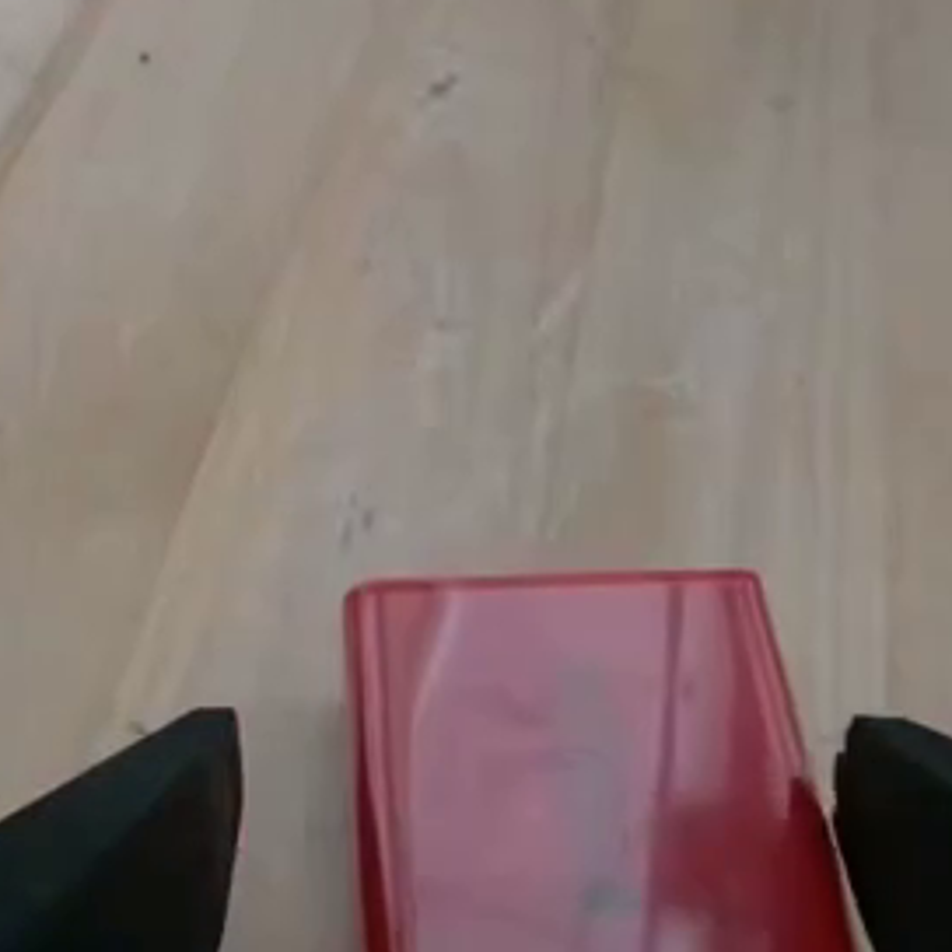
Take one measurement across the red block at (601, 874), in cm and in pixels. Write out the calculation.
Real size ≈ 4.4 cm
Edge pixels: (361, 887), (837, 863)
Apparent size = √((837 − 361)² + (887 − 863)²) = 477 px
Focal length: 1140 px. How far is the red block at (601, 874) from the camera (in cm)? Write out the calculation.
Depth = focal length × real size / apparent size = 1140 × 4.4 / 477 = 10.5 cm
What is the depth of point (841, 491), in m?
0.157
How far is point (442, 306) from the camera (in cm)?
17.0
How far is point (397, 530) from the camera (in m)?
0.149
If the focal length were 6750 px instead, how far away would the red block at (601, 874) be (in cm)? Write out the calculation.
Depth = focal length × real size / apparent size = 6750 × 4.4 / 477 = 62.3 cm
